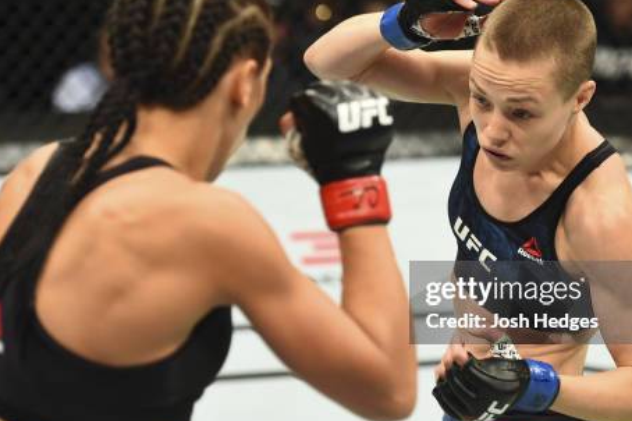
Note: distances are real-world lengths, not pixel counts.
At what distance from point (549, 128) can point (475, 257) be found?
1.44ft

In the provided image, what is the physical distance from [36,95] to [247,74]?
340 inches

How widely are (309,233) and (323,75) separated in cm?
440

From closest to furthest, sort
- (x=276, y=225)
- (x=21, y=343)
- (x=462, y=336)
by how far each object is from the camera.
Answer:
(x=21, y=343)
(x=462, y=336)
(x=276, y=225)

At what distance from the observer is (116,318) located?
2.68 meters

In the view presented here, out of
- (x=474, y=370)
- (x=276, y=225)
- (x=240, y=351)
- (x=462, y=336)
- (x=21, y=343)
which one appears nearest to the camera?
(x=21, y=343)

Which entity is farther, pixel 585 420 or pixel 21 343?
pixel 585 420

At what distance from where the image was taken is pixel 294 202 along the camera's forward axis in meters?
9.71

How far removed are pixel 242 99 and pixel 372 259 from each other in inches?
9.2

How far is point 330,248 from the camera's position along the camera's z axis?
339 inches

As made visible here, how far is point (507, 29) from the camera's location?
3.66m

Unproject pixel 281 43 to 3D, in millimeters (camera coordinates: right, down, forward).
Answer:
(-153, -747, 11141)

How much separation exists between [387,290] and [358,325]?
60 mm

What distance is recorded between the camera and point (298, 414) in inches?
238

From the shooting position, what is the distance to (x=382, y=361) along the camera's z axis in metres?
2.74

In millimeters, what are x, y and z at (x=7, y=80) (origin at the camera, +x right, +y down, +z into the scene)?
(-1406, -594, 11321)

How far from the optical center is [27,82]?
37.1ft

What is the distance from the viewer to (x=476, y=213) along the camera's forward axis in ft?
13.2

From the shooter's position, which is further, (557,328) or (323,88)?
(557,328)

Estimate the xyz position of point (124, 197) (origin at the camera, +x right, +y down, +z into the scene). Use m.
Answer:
(-0.21, -0.01, 2.71)

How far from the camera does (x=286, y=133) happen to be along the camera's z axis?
3011mm

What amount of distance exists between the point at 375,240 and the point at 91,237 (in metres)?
0.35
